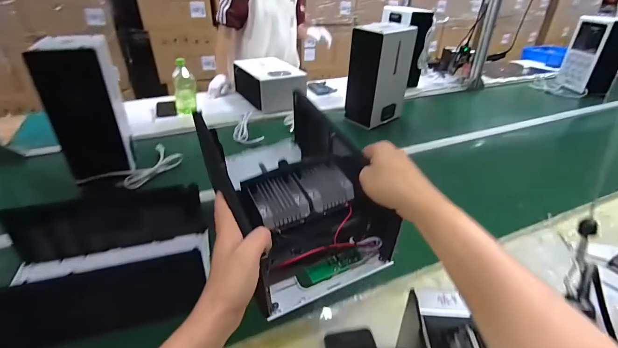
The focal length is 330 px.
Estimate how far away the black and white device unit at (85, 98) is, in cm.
84.3
